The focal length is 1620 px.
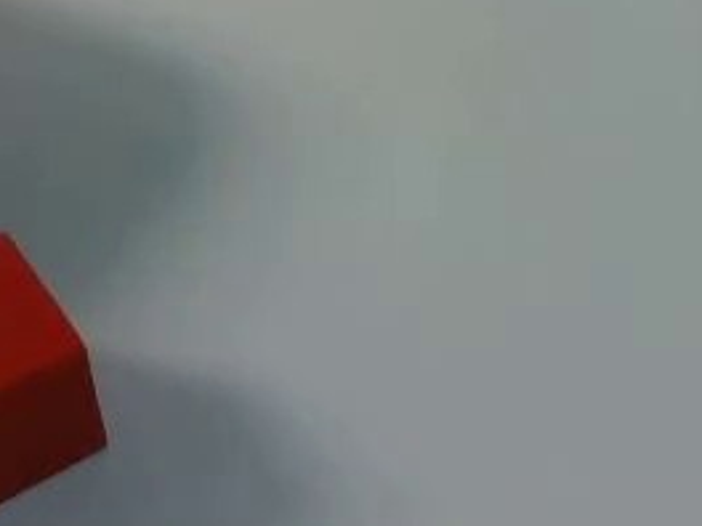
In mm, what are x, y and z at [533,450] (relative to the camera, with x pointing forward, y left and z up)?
(457, -51, -53)

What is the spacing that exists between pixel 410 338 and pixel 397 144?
0.263 feet

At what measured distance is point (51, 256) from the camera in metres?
0.506

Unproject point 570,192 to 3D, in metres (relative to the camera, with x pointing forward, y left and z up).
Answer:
(0.518, -0.070, 0.023)

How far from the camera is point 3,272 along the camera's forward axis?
43.6 centimetres

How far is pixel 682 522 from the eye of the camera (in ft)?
1.448

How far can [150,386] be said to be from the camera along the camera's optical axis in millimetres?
474

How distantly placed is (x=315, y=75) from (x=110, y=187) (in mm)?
83

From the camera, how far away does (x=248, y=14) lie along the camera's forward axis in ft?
1.888

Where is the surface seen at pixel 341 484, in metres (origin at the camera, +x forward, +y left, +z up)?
(0.452, 0.003, -0.062)

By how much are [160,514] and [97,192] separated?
0.402 ft

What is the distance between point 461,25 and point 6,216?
172mm

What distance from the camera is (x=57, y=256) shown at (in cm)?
50.6

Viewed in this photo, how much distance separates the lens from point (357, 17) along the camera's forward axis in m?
0.574

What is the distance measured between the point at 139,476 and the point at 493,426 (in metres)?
0.101

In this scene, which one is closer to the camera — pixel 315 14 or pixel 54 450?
pixel 54 450

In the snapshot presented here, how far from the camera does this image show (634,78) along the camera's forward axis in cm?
55.1

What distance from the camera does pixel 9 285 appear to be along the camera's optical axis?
0.433m

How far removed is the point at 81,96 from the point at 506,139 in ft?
0.476
